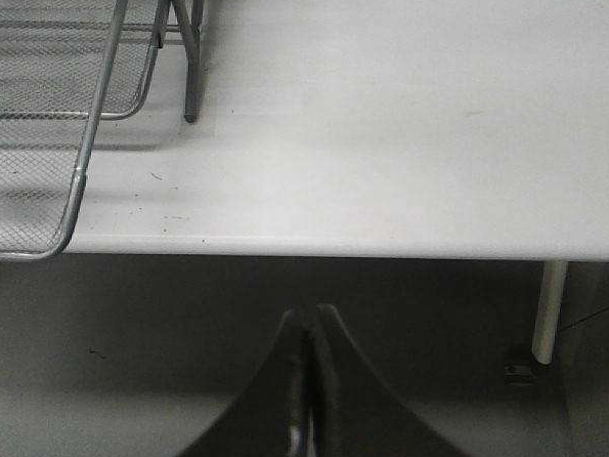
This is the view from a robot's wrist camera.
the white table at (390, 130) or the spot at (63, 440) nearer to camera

The closer one is the white table at (390, 130).

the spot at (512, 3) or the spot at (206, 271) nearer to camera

The closer one is the spot at (512, 3).

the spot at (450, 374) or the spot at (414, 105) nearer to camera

The closer one is the spot at (414, 105).

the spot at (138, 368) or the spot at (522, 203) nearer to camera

The closer one is the spot at (522, 203).

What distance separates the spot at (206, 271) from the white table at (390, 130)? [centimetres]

Close to 66.9 centimetres.

